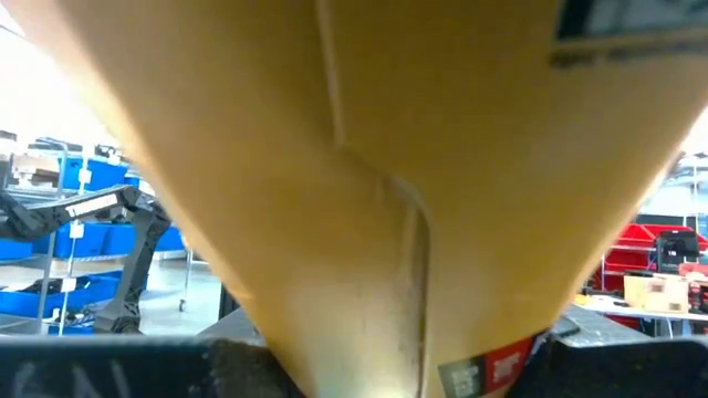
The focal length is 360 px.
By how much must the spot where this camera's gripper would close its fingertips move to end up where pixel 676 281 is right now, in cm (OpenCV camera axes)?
(234.8, 56.9, 250.4)

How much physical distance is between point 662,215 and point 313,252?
5320 millimetres

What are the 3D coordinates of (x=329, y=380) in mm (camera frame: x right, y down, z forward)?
(-5, 33, 67)

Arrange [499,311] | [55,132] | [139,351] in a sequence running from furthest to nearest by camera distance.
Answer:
[55,132] > [499,311] > [139,351]

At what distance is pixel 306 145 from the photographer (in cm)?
4.7

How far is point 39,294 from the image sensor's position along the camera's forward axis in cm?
307.3

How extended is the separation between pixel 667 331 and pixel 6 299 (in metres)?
5.63

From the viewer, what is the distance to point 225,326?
6.0 cm

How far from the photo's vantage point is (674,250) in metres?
3.44

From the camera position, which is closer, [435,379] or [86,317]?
[435,379]

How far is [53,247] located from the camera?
3.10m

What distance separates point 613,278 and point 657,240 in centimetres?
54.6

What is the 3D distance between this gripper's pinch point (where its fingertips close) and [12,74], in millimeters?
4489

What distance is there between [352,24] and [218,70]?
0.055ft

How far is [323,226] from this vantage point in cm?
5.2

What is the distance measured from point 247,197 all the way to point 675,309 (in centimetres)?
349.7

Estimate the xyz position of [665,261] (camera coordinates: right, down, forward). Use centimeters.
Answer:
(299.5, 58.0, 343.4)

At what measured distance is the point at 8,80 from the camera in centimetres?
315.1

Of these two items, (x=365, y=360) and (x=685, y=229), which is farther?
(x=685, y=229)

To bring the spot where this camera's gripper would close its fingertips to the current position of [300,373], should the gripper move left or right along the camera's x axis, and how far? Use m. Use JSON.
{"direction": "left", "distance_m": 0.021}

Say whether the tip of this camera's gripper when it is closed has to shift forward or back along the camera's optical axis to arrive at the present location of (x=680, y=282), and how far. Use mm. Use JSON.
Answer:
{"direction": "forward", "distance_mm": 2498}

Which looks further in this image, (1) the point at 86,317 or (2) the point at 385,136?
(1) the point at 86,317

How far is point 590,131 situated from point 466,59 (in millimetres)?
20

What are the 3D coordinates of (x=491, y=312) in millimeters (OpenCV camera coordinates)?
(23, 19, 60)

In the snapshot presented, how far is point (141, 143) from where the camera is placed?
0.154 ft

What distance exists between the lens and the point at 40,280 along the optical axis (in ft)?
10.40

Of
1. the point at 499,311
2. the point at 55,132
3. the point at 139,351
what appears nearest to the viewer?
the point at 139,351
